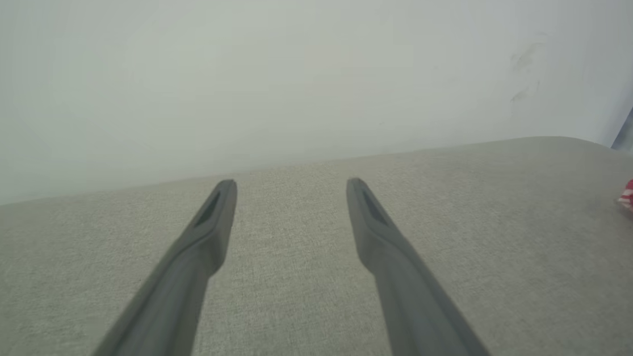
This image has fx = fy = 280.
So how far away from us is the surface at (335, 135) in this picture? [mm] 608 mm
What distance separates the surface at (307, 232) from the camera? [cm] 27.0 cm
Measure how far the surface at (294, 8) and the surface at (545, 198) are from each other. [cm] 46.0 cm
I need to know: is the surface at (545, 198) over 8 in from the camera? yes
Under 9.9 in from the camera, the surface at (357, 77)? no
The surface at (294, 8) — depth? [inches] 18.4 in
